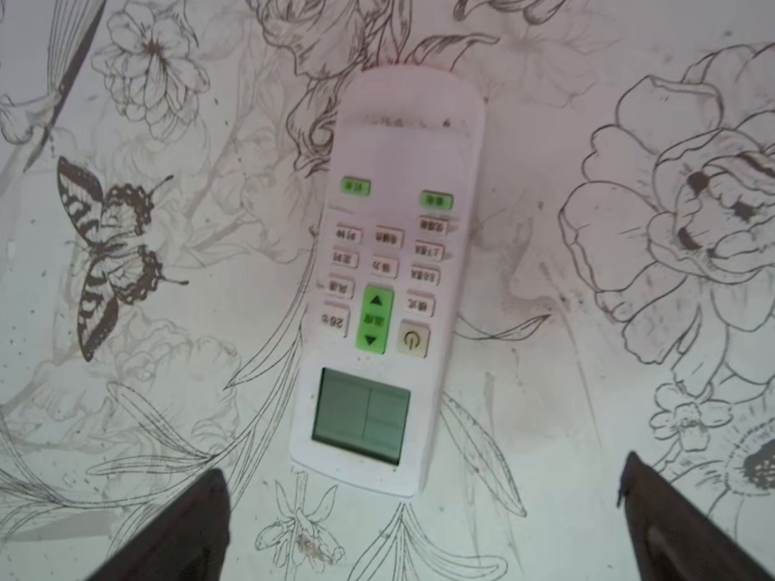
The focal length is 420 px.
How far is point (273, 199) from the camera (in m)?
0.182
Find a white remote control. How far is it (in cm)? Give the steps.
Pixel: (380, 320)
Edge pixels: (314, 266), (459, 290)
Apparent size = √((459 - 314)² + (290 - 266)²) = 147 px
Real size ≈ 5.7 cm
Depth = focal length × real size / apparent size = 420 × 5.7 / 147 = 16.3 cm
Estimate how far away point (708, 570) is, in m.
0.068
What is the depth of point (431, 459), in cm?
16.9
